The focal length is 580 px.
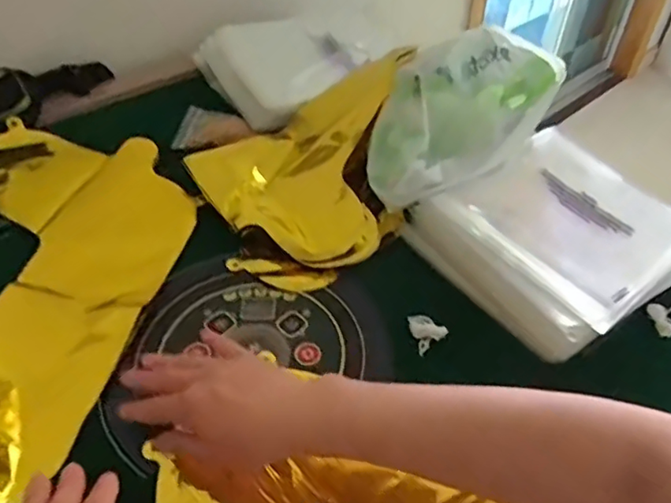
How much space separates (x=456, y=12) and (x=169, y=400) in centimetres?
137.8

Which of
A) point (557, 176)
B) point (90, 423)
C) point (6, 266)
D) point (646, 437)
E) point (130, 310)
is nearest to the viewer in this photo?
point (646, 437)

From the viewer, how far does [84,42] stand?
0.759 m

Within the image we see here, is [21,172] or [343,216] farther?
[21,172]

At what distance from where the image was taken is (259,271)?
1.890 feet

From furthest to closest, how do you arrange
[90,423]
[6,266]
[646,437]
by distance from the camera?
1. [6,266]
2. [90,423]
3. [646,437]

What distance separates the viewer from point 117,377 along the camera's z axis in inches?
18.80

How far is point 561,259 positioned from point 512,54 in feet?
0.837

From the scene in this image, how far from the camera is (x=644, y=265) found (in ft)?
1.757

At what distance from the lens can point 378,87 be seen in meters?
0.598

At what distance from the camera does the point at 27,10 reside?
0.716m

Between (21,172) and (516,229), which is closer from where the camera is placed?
(516,229)

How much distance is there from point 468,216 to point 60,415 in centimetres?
38.8

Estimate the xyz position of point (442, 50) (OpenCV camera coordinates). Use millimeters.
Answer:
(111, -208, 579)

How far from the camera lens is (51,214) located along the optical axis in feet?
2.015

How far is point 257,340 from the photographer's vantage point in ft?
1.705

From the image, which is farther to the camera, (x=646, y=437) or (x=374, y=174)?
(x=374, y=174)

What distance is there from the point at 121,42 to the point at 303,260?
1.470 feet

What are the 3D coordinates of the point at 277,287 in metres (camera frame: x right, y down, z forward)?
(-0.054, 0.034, 0.555)

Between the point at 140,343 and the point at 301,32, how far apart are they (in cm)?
49.5

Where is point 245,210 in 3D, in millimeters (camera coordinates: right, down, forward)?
(-91, -43, 599)

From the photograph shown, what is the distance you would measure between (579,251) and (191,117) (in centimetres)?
47.4

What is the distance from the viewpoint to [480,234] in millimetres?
552
